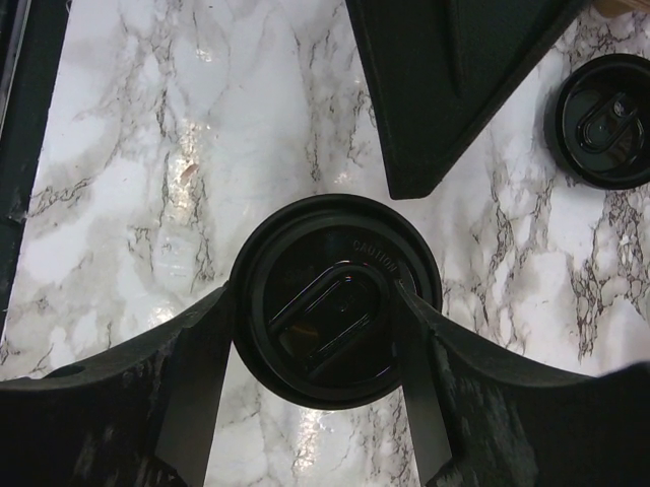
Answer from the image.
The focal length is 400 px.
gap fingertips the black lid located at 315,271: 0.010 m.
